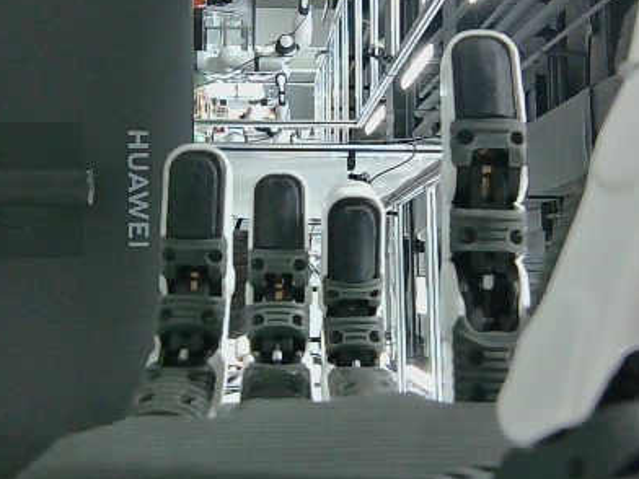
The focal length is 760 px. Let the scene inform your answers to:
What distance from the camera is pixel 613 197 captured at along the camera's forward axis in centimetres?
9.5

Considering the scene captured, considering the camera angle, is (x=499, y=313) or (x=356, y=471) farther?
(x=499, y=313)

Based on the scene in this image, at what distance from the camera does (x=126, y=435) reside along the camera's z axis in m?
0.115

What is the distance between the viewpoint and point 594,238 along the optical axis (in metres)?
0.095

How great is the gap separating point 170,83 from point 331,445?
602 mm

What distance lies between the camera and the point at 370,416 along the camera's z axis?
124 millimetres

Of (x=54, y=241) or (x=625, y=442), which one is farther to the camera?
(x=54, y=241)

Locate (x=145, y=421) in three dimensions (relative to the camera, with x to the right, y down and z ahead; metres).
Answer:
(-0.029, 0.030, 0.126)

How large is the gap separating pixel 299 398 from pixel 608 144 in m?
0.139

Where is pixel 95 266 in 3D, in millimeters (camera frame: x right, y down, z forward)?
(-202, 24, 677)

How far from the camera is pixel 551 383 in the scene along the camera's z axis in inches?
3.74

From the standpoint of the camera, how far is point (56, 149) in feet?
2.208

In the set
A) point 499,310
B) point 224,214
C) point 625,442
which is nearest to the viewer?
point 625,442

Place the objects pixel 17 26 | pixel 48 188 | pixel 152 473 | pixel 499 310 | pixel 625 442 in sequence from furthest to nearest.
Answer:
pixel 17 26, pixel 48 188, pixel 499 310, pixel 152 473, pixel 625 442

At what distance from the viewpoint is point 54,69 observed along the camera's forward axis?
26.47 inches

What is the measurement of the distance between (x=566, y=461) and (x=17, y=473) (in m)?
0.680

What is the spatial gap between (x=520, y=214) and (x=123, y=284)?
550 mm

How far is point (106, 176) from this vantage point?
26.61 inches

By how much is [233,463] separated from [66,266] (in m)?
0.610

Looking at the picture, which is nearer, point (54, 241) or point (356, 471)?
point (356, 471)

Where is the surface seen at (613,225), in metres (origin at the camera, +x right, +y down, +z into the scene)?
(0.036, -0.002, 0.093)

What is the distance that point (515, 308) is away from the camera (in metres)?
0.178

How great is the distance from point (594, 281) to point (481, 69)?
112mm
